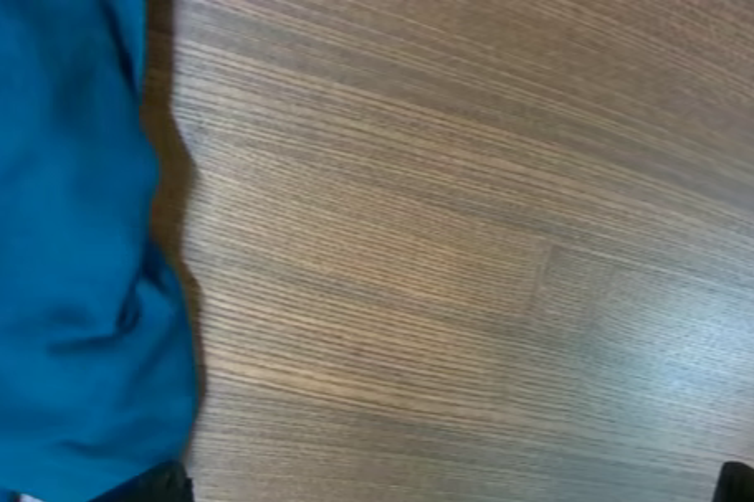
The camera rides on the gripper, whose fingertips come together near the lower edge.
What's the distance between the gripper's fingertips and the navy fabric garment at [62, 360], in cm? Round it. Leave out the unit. 17
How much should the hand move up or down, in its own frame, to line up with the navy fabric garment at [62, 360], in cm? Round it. 3 down
